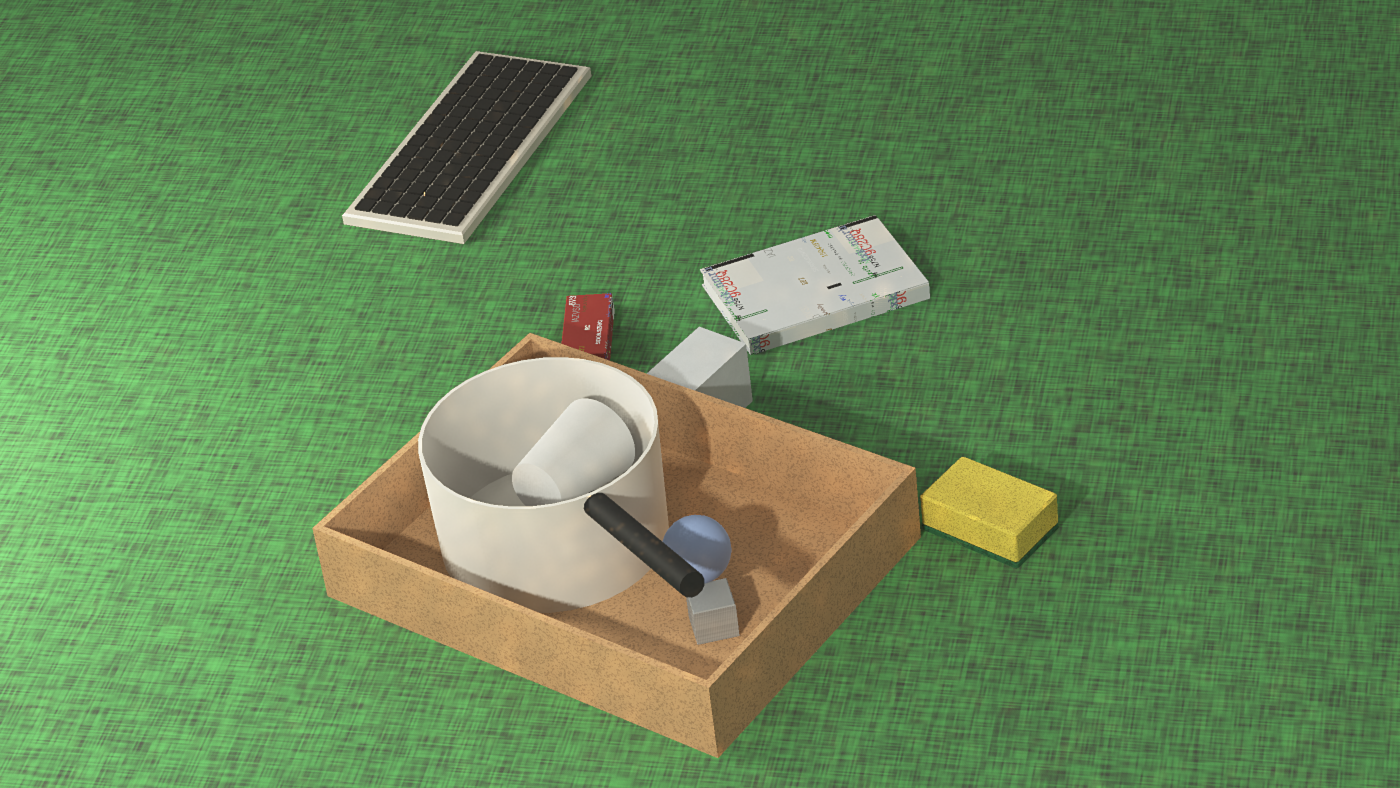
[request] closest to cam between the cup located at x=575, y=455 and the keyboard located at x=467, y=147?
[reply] the cup
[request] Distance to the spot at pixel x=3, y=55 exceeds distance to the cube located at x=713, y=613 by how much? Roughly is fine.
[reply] 0.9 metres
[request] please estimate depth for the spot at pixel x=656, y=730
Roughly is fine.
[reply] 2.7 metres
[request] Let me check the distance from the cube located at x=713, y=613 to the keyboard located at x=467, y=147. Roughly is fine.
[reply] 0.8 metres
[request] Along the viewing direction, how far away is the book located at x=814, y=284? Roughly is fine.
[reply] 3.1 metres
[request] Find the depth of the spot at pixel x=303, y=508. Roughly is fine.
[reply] 2.9 metres
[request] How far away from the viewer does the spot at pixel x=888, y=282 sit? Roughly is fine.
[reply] 3.1 metres
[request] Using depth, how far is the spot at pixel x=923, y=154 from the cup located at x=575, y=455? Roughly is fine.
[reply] 0.6 metres
